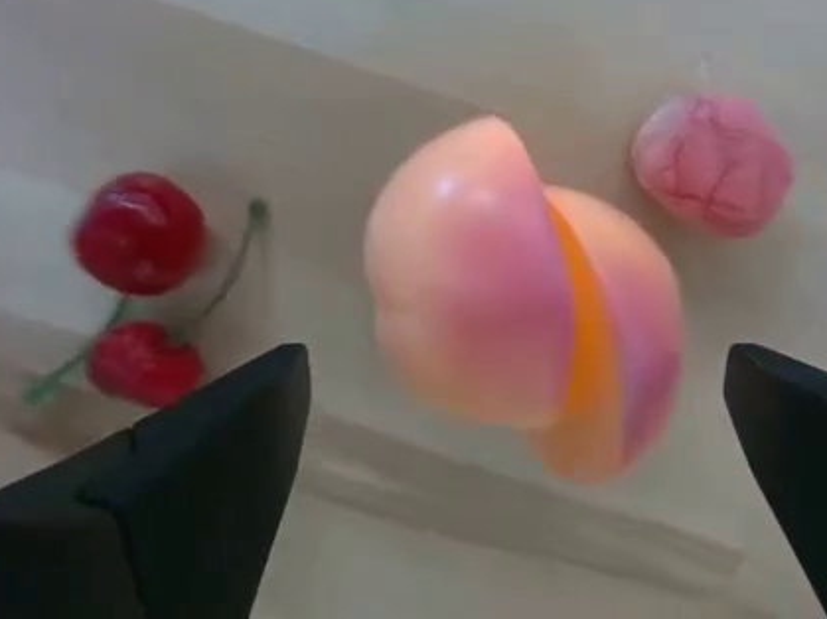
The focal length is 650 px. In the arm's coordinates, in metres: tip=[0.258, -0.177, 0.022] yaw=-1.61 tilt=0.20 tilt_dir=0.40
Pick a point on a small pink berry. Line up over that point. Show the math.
Small pink berry: pixel (713, 160)
Spot straight below the gripper: (538, 375)
Offset right in the image ≈ 0.030 m
Offset up in the image ≈ 0.035 m
Image right, in the arm's axes = (cos(yaw), sin(yaw)) = (cos(-1.61), sin(-1.61)) = (-0.039, -0.999)
Image up, in the arm's axes = (-sin(yaw), cos(yaw)) = (0.999, -0.039)
Move = offset right × image right + offset up × image up = 0.030 × (-0.039, -0.999) + 0.035 × (0.999, -0.039) = (0.034, -0.031) m
New position = tip + move = (0.258, -0.177) + (0.034, -0.031) = (0.292, -0.208) m
Distance to move = √(0.034² + (-0.031)²) = 0.046 m
Lined up to begin with (within 0.02 m)? 0.046 ≥ 0.02, so no
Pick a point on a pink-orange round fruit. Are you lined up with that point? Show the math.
Pink-orange round fruit: pixel (522, 304)
Spot straight below the gripper: (538, 375)
Offset right in the image ≈ -0.003 m
Offset up in the image ≈ 0.013 m
Image right, in the arm's axes = (cos(yaw), sin(yaw)) = (cos(-1.61), sin(-1.61)) = (-0.039, -0.999)
Image up, in the arm's axes = (-sin(yaw), cos(yaw)) = (0.999, -0.039)
Move = offset right × image right + offset up × image up = -0.003 × (-0.039, -0.999) + 0.013 × (0.999, -0.039) = (0.013, 0.002) m
New position = tip + move = (0.258, -0.177) + (0.013, 0.002) = (0.271, -0.175) m
Distance to move = √(0.013² + 0.002²) = 0.013 m
Lined up (within 0.02 m)? 0.013 < 0.02, so yes
